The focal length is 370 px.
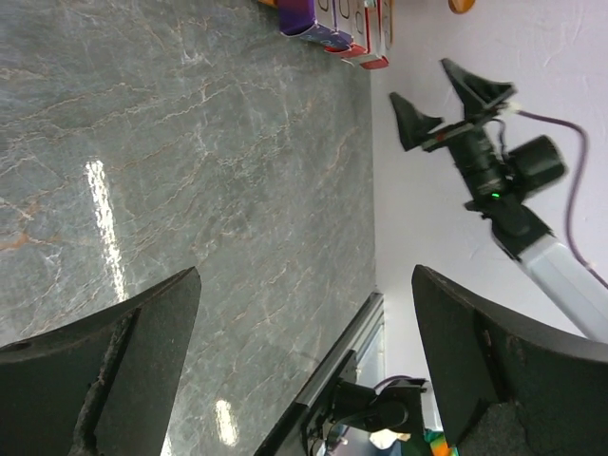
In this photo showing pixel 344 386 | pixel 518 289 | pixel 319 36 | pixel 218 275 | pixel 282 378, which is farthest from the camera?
pixel 518 289

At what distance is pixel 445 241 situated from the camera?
74.6 centimetres

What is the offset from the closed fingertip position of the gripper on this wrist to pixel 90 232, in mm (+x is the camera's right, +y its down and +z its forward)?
(-132, -17, 77)

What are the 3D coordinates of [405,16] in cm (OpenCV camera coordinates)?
(17.1, -37.9, 65.8)

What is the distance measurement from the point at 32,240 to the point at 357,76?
555mm

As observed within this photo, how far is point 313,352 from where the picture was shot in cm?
53.8

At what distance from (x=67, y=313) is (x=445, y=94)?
26.24 inches

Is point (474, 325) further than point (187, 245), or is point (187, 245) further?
point (187, 245)

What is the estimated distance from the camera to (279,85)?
41.0 cm

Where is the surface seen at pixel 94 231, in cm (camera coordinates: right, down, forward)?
(-13.3, 0.1, 22.8)

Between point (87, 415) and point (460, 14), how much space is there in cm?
74.8

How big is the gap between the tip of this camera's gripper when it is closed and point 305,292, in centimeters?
35.5

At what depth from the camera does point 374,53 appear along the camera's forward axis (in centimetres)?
47.8

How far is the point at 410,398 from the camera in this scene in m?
0.521

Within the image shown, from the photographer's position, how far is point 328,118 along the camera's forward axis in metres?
0.529

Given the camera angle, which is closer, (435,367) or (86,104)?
(435,367)

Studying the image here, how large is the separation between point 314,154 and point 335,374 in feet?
1.130

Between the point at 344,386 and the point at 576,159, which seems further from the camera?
the point at 576,159

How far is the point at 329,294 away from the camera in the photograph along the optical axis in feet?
1.878

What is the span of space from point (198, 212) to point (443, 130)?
365 mm

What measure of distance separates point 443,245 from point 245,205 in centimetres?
51.0

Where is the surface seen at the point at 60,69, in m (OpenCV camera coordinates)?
(-0.139, -0.089, 0.205)

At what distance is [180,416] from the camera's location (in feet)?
0.997

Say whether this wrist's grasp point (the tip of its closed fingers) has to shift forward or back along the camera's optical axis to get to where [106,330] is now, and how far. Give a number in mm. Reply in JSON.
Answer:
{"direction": "back", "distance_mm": 64}

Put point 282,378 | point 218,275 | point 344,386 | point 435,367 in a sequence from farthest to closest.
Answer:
1. point 344,386
2. point 282,378
3. point 218,275
4. point 435,367

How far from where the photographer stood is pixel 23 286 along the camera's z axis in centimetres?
19.5

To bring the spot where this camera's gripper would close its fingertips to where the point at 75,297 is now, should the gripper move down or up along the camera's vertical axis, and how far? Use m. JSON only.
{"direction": "down", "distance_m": 0.022}
